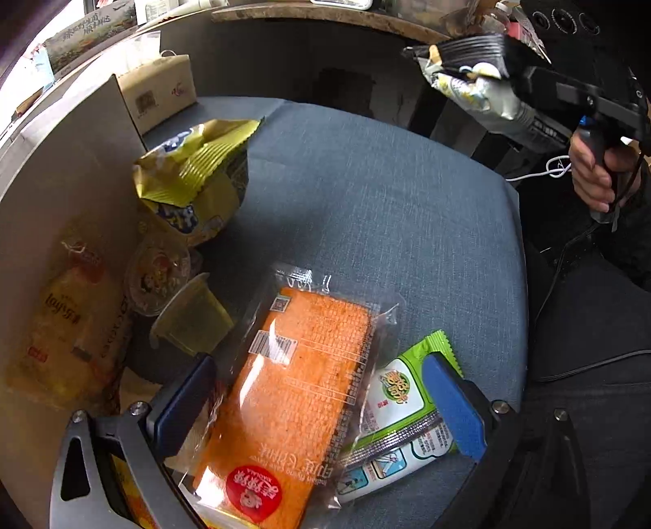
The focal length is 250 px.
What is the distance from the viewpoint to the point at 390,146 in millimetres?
219

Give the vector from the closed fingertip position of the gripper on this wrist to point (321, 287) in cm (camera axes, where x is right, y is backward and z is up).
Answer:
(0.0, -2.5, 3.2)

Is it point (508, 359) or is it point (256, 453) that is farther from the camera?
point (508, 359)

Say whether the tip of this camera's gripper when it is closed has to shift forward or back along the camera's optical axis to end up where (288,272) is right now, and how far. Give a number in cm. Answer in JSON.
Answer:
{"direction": "forward", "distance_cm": 2.6}

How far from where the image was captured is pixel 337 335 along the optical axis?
4.85 inches

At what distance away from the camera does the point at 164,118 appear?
8.37 inches

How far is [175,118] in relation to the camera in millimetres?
220

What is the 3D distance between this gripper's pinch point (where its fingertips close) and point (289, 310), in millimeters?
26

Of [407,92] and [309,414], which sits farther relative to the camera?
[407,92]

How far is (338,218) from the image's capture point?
17.7 centimetres

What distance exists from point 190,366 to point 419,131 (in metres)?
0.95

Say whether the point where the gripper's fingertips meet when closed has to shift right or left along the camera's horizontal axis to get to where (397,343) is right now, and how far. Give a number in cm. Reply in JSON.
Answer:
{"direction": "right", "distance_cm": 4.8}

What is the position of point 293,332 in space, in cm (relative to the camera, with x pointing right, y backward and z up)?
(-1.4, -12.5, -2.5)

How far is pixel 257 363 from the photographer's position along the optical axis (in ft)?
0.38

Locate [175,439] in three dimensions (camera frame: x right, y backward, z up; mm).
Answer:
(-50, -63, -54)

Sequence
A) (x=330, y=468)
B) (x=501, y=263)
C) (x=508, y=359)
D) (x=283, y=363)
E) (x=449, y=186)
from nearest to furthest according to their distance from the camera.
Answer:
1. (x=330, y=468)
2. (x=283, y=363)
3. (x=508, y=359)
4. (x=501, y=263)
5. (x=449, y=186)

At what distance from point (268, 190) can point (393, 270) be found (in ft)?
0.36

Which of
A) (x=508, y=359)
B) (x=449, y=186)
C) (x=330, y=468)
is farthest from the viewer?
(x=449, y=186)

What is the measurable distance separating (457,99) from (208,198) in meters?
0.13

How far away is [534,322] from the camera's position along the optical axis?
16.1cm

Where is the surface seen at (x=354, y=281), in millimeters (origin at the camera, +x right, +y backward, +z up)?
(22, -159, 0)

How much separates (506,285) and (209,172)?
0.23 meters

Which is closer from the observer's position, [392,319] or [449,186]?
[392,319]

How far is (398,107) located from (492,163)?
49.1cm

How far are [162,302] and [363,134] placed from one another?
233 mm

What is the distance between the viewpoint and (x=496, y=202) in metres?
0.21

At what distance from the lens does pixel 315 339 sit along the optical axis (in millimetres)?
122
